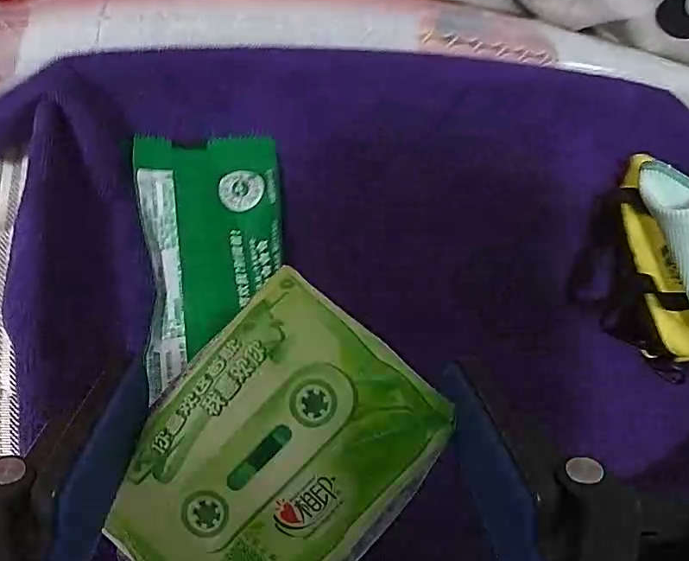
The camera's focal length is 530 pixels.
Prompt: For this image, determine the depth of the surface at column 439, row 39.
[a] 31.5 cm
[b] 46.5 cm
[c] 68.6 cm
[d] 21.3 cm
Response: [d] 21.3 cm

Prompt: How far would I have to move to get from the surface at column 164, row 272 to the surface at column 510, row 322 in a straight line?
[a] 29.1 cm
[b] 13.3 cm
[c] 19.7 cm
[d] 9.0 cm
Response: [b] 13.3 cm

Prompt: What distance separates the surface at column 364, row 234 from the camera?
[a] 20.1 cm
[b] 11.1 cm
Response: [a] 20.1 cm

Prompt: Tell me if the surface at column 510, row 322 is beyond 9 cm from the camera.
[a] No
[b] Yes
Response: [b] Yes

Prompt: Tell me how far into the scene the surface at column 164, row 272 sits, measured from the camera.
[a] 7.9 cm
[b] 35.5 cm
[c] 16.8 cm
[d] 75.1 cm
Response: [c] 16.8 cm

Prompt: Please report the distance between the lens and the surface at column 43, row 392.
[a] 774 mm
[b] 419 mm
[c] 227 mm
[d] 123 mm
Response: [d] 123 mm

